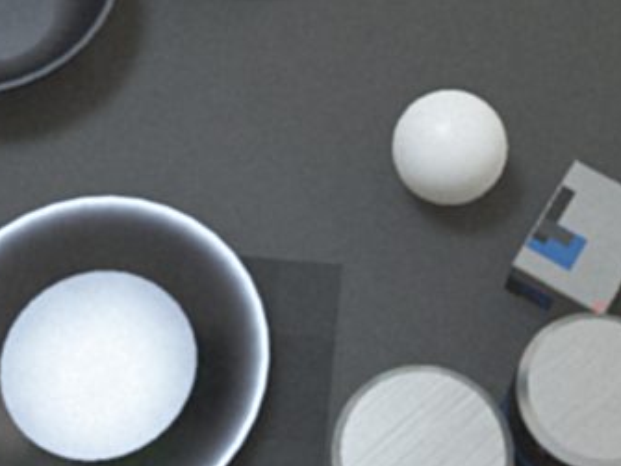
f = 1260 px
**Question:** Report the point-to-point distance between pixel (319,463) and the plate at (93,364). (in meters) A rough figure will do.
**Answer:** 0.12

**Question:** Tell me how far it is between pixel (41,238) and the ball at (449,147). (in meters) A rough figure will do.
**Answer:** 0.21

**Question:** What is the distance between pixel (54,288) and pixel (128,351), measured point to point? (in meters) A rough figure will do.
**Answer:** 0.05

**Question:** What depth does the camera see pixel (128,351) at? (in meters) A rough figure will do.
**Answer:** 0.64

